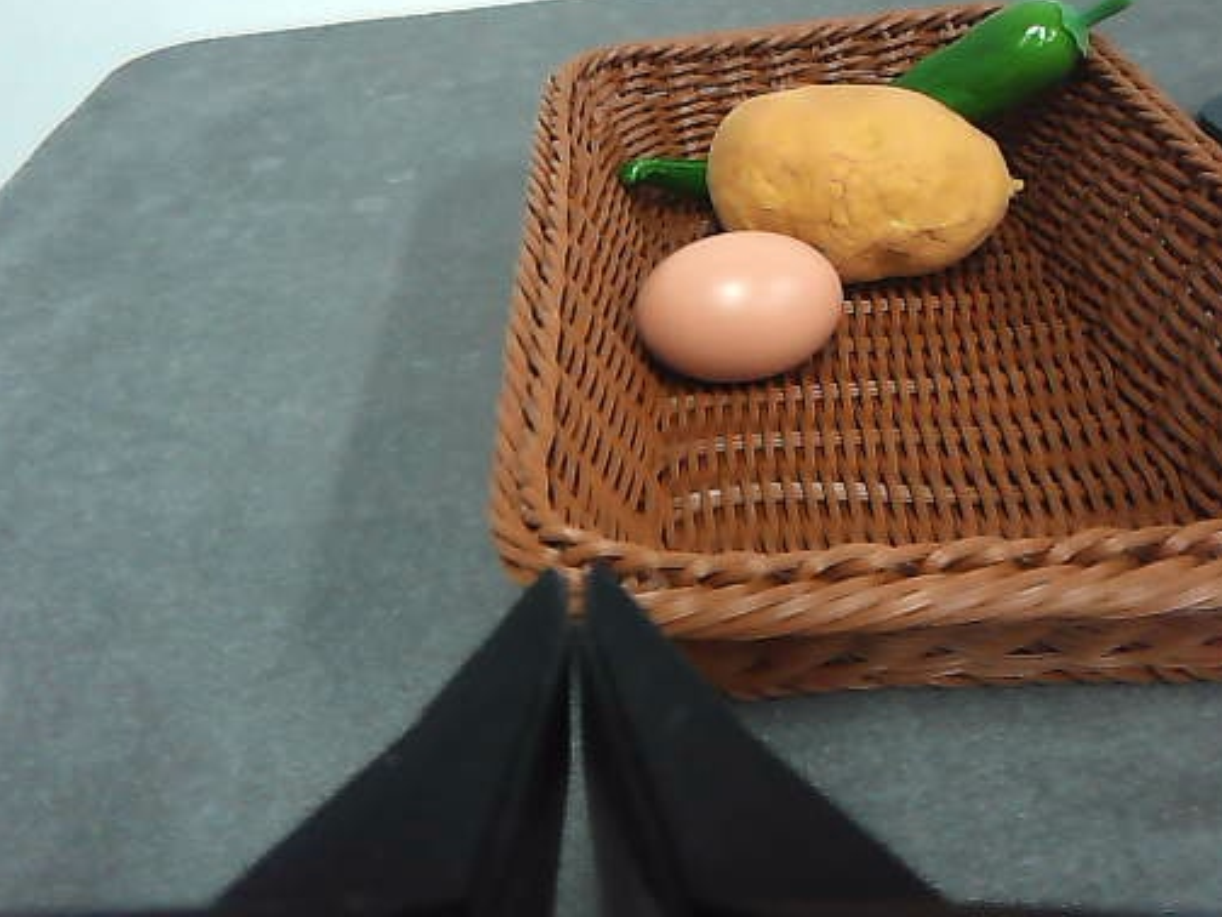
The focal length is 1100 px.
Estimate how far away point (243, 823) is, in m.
0.237
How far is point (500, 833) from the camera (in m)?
0.080
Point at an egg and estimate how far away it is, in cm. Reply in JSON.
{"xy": [738, 306], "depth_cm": 30.5}
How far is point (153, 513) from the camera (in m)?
0.325
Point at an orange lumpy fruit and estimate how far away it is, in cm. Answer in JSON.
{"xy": [859, 180], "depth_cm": 32.6}
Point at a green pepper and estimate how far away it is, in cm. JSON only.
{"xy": [1004, 61], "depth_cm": 36.7}
